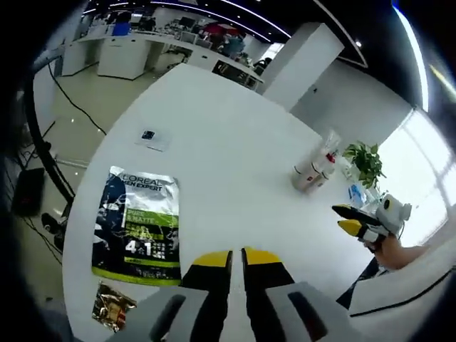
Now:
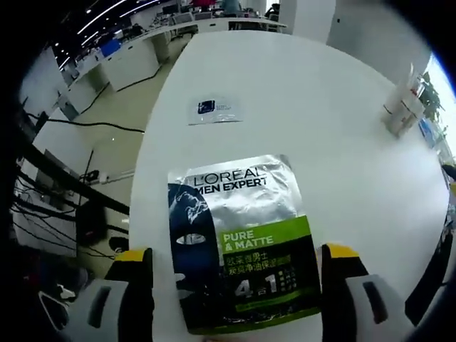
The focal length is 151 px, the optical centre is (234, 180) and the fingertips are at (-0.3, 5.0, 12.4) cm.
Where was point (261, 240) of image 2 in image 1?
[147, 219]
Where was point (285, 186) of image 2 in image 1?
[171, 195]
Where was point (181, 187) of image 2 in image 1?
[115, 177]
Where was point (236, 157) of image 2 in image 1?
[150, 172]
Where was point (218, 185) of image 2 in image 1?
[134, 183]
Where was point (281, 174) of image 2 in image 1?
[170, 189]
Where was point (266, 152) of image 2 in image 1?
[169, 174]
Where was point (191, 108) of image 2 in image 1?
[140, 132]
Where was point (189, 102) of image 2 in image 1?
[141, 126]
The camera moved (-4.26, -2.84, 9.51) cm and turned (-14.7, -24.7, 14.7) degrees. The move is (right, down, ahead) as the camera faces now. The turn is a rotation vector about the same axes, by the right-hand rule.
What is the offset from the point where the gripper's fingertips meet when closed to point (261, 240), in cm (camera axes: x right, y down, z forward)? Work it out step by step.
In image 1: (147, 219)
Lens distortion: too large to triangulate
Depth by eye ≈ 11.3 cm
Right of the camera ≈ 2.2 cm
Down from the camera ≈ 4.7 cm
Offset = (right, down, depth) - fingertips = (2.2, 4.7, 11.3) - (-0.3, 5.0, 12.4) = (2.5, -0.3, -1.1) cm
Between the fingers? maybe
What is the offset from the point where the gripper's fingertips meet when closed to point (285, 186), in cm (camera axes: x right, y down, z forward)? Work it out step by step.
In image 1: (171, 195)
Lens distortion: too large to triangulate
Depth by eye ≈ 13.3 cm
Right of the camera = (x - centre x) * depth / focal length = (285 - 234) * 13.3 / 151 = 4.5 cm
Down from the camera = (y - centre y) * depth / focal length = (186 - 180) * 13.3 / 151 = 0.5 cm
Offset = (right, down, depth) - fingertips = (4.5, 0.5, 13.3) - (-0.3, 5.0, 12.4) = (4.8, -4.5, 0.9) cm
Between the fingers? no
